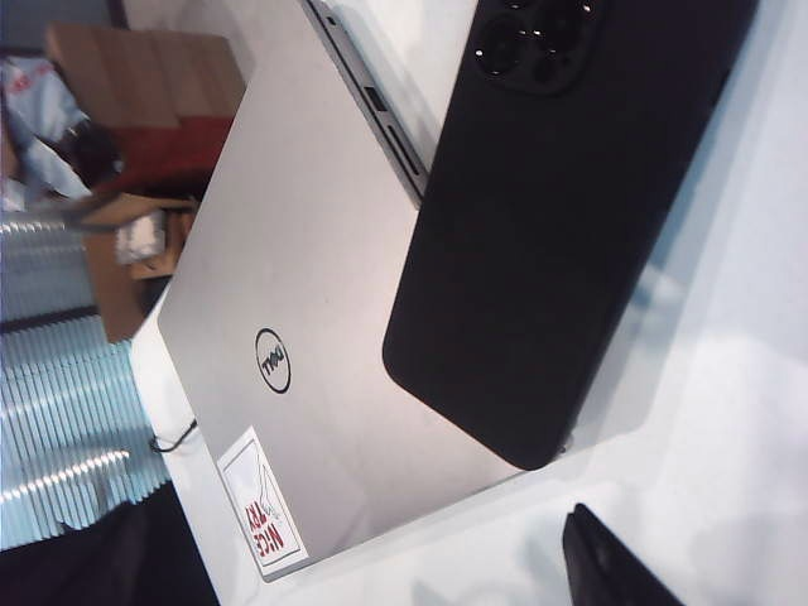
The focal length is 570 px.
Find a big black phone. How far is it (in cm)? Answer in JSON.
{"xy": [585, 100], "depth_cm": 17.0}
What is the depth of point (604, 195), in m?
0.170
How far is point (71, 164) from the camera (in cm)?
134.3
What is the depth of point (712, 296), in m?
0.167
